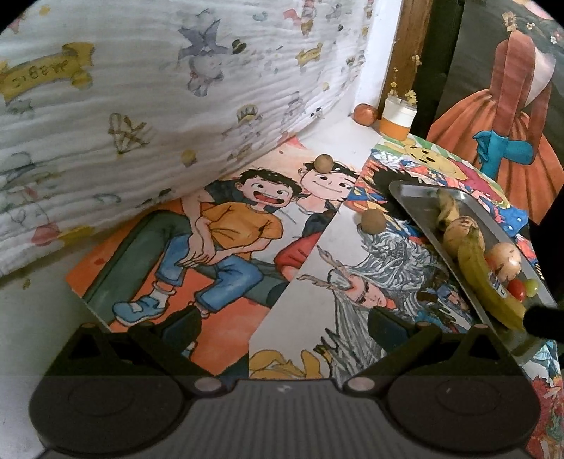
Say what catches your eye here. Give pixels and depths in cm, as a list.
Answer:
- cartoon cloth (141, 88): 13.2 cm
- painted sheets (226, 226): 23.9 cm

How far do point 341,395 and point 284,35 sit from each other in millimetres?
305

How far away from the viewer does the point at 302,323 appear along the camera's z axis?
17.6 centimetres

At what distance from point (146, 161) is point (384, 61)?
2.252 feet

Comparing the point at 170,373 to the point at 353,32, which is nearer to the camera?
the point at 170,373

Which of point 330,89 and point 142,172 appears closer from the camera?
point 142,172

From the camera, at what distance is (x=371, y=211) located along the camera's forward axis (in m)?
0.264

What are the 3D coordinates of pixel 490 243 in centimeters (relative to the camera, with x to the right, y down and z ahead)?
(31.3, -0.2, 30.6)

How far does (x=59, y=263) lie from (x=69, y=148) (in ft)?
0.313

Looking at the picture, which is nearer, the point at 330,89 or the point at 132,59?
the point at 132,59

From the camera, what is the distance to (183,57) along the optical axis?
143mm

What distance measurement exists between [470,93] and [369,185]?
0.696 m

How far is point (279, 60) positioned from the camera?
235 mm

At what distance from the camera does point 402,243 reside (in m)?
0.269

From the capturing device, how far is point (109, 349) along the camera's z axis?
0.066 meters

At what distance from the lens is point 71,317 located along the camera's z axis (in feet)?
0.508

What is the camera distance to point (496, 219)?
1.212 feet

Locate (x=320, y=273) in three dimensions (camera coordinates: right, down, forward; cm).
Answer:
(3.1, 2.4, 21.7)
